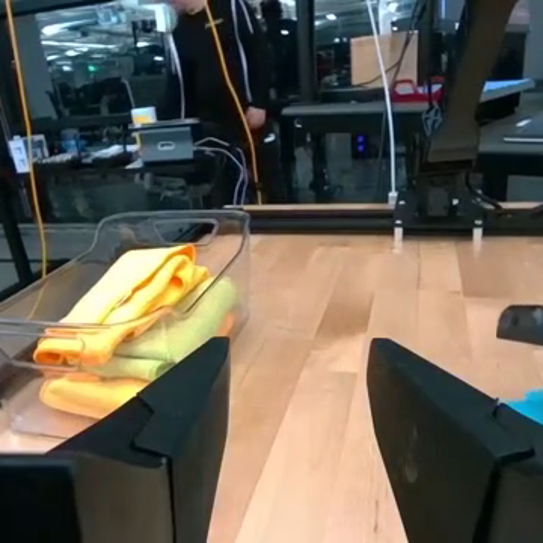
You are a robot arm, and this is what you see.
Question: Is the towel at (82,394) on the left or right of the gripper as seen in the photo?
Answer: left

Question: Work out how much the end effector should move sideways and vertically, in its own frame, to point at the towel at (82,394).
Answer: left by 14.7 cm and down by 15.8 cm

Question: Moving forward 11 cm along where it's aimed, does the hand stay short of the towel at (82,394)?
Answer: yes

